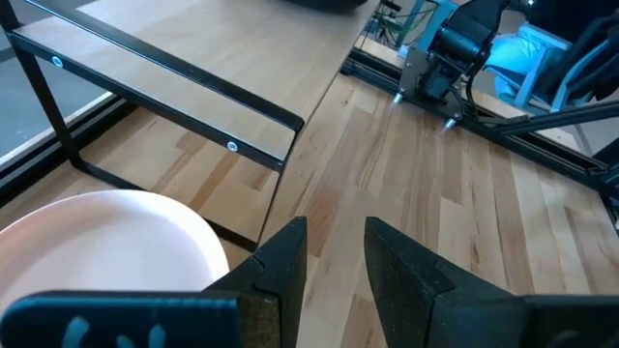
Straight-line range from the fingertips to the thin black post at (42, 83): 26.9 cm.
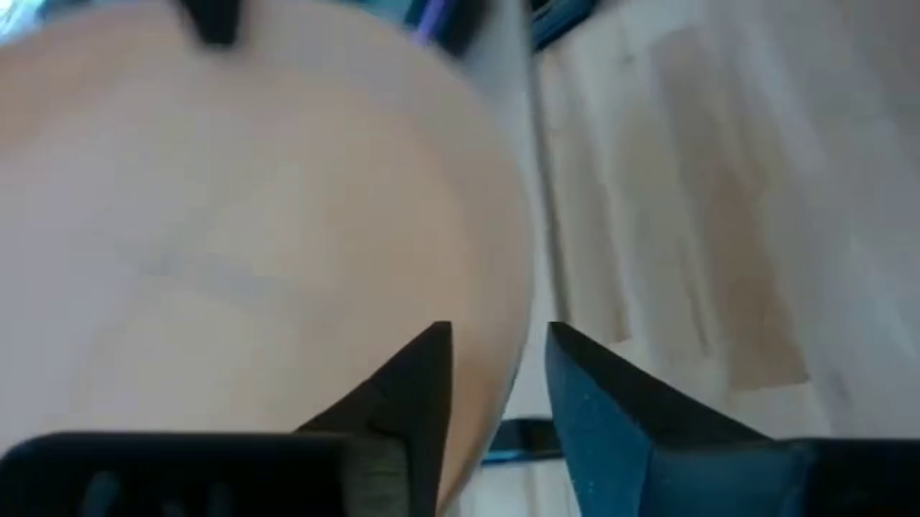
Straight-line range from the fingertips to the beige plate at (263, 213): 8.9 cm.
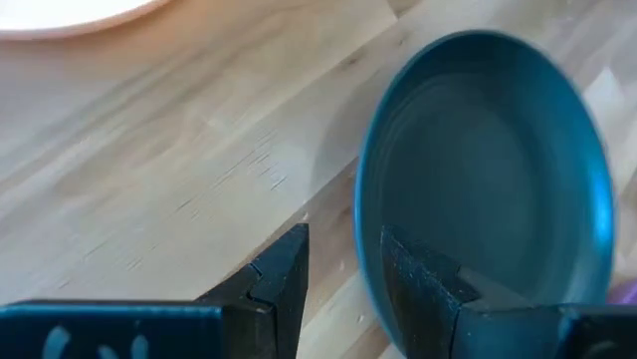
Straight-line range from the fingertips to the beige plate at (34, 19): 12.6 cm.
